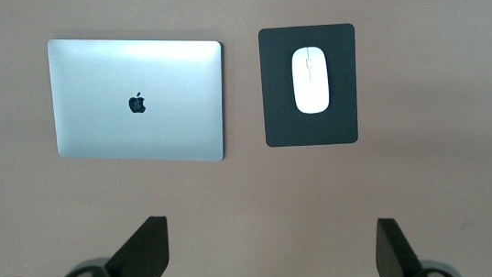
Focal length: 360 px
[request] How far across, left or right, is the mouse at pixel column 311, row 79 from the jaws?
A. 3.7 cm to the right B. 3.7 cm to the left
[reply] A. 3.7 cm to the right
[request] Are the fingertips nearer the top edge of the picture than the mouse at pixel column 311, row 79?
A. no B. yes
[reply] A. no
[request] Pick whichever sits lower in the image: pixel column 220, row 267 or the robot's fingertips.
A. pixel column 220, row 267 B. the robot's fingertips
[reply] A. pixel column 220, row 267
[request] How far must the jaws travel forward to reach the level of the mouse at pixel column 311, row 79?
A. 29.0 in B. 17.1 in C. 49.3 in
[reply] B. 17.1 in
